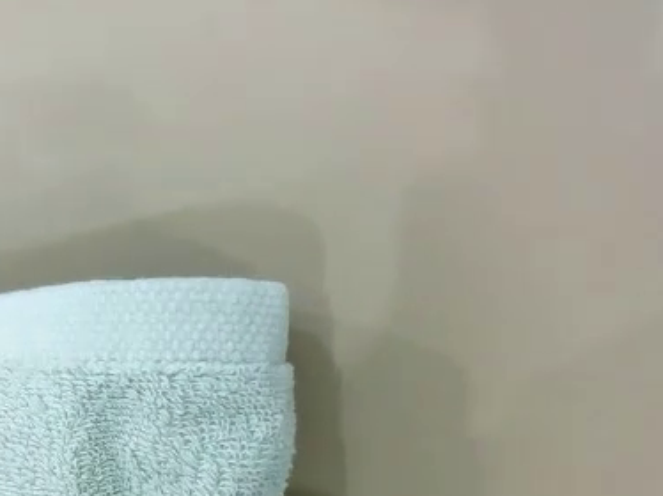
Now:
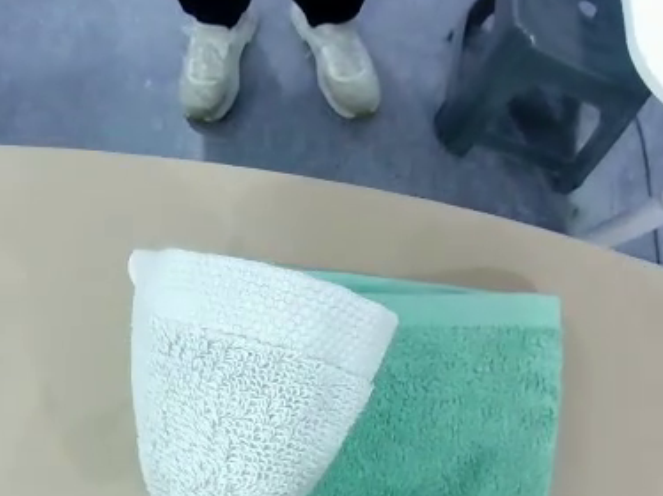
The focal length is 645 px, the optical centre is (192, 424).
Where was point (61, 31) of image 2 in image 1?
out of view
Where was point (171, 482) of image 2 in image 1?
moved
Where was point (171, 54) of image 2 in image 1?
out of view
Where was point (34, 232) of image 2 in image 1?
out of view
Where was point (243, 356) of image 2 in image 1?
moved
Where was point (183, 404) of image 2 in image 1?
moved
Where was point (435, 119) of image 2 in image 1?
out of view
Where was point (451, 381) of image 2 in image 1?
out of view
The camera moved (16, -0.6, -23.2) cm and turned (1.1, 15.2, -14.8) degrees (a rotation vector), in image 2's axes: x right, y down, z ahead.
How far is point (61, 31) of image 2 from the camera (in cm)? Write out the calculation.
Same point in image 1: out of view, so can't triangulate
Estimated depth ≈ 126.0 cm
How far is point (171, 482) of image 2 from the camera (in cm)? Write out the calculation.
Same point in image 1: it moved, so can't triangulate
Estimated depth ≈ 13.6 cm
